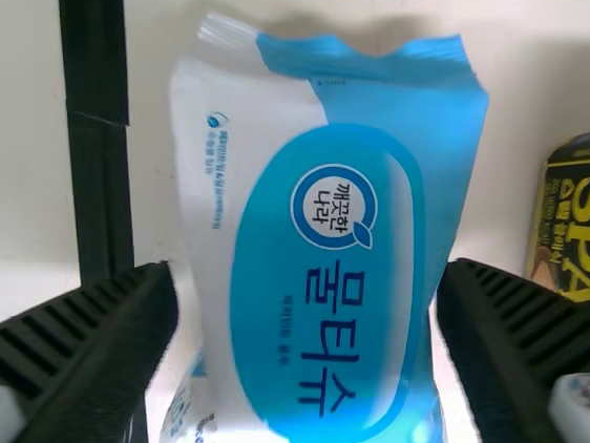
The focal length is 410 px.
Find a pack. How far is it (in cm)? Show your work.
Position in the image: (327, 236)
Edges: (187, 245), (442, 269)
Apparent span = sqrt((442 - 187)^2 + (269 - 245)^2) = 256 px
True span: about 6.1 cm
Depth = focal length * true span / apparent span = 410 * 6.1 / 256 = 9.8 cm
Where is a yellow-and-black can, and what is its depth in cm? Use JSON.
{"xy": [588, 214], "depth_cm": 13.2}
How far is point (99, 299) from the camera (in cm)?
9.3
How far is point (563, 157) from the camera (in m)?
0.149
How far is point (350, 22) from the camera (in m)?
0.145
